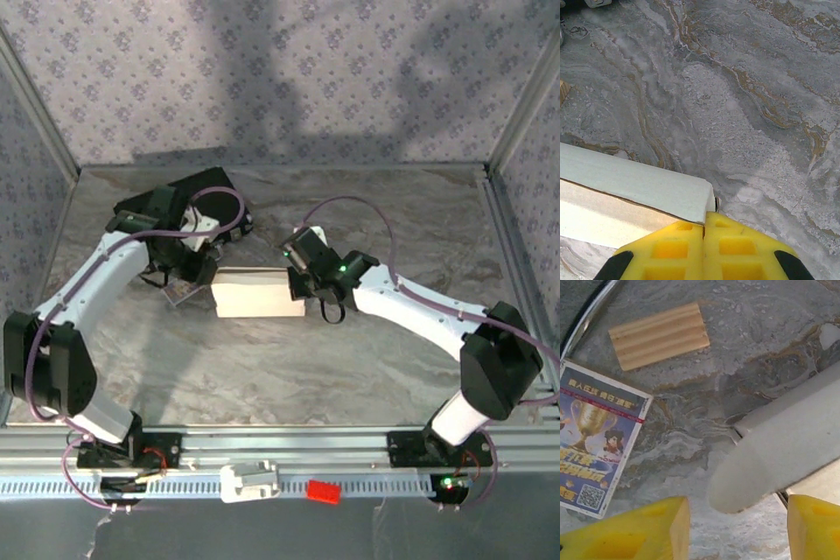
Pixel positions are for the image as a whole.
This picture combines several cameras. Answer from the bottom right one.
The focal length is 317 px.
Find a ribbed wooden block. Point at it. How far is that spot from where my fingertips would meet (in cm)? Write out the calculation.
Where the fingertips would meet: at (737, 513), depth ≈ 9.3 cm
Ribbed wooden block: at (658, 335), depth ≈ 20.4 cm
Forward = object depth - fingertip depth = 20.4 - 9.3 = 11.1 cm
Right of the fingertips ≈ -4.9 cm
Down from the fingertips ≈ -7.3 cm
Total distance = √(forward² + right² + down²) = √(11.1² + (-4.9)² + (-7.3)²) = 14.2 cm
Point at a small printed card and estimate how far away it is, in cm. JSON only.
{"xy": [584, 439], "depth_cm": 19.9}
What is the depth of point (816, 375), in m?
0.233
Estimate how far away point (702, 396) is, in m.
0.226
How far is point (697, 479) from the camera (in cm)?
23.0
